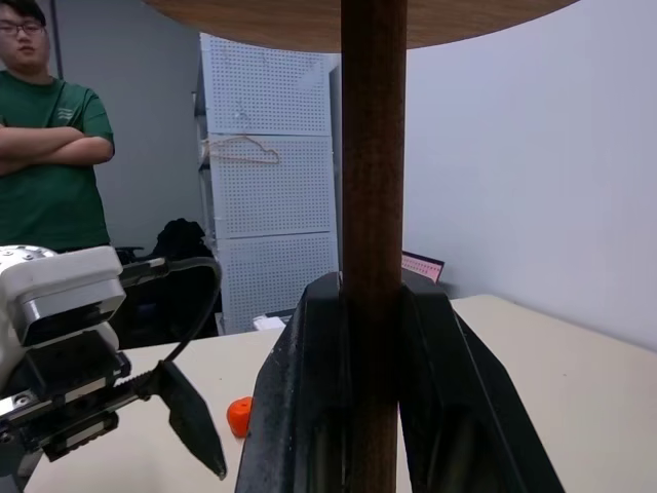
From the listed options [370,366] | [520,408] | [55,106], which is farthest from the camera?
[55,106]

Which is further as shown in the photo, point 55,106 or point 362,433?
point 55,106

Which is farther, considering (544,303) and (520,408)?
(544,303)

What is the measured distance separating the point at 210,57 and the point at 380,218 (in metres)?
1.314

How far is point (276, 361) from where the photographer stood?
0.068 meters

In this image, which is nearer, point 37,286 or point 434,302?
point 434,302

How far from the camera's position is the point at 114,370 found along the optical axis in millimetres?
205

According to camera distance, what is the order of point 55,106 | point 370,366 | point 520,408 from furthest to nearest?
point 55,106, point 370,366, point 520,408

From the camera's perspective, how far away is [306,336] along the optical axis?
68 mm

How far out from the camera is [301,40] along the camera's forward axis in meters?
0.125

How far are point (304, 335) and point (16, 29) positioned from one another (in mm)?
1436

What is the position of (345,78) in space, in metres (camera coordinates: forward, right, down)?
(0.077, 0.004, -0.032)

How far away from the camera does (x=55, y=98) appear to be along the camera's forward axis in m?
1.202

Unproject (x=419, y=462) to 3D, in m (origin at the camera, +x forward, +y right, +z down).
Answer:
(0.066, 0.016, 0.035)

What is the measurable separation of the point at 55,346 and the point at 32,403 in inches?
1.07

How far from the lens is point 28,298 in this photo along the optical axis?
16.3 centimetres

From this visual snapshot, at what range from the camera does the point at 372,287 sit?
0.261ft

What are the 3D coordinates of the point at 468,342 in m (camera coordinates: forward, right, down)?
(0.068, 0.024, 0.016)

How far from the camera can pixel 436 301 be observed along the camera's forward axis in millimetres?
76

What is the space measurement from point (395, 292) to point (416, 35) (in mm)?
83

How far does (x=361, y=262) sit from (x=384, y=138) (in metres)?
0.024

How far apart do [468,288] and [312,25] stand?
915mm

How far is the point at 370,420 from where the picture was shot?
0.276ft
